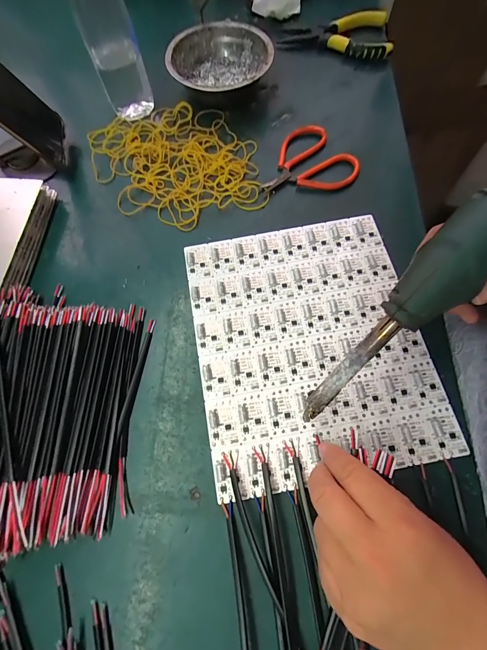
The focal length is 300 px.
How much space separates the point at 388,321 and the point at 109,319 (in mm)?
227

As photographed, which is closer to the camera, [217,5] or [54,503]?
[54,503]

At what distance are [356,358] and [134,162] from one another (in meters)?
0.33

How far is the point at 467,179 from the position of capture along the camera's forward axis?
918 millimetres

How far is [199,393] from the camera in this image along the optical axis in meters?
0.27

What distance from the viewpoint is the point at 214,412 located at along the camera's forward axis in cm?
25.5

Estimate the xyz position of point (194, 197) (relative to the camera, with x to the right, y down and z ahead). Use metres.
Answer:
(-0.055, -0.142, 0.335)

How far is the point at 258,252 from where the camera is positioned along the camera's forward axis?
1.016ft

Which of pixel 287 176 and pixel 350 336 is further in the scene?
pixel 287 176

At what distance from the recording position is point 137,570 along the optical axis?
0.725 feet

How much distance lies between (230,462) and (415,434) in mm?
153

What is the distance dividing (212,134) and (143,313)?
23.9 centimetres

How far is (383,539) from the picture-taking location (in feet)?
0.53

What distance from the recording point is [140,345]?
0.28m

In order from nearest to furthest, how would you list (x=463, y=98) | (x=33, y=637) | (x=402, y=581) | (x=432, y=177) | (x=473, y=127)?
(x=402, y=581), (x=33, y=637), (x=463, y=98), (x=473, y=127), (x=432, y=177)

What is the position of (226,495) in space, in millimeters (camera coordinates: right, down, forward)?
(-14, 134, 235)

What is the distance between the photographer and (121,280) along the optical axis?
0.31 metres

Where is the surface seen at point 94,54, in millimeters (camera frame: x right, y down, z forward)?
(-168, -304, 336)

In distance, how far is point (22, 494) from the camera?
209 millimetres

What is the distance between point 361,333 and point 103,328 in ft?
0.77

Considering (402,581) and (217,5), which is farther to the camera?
(217,5)

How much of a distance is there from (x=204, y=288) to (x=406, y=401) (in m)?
0.21

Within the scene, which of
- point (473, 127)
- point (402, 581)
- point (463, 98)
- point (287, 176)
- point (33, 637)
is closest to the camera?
point (402, 581)
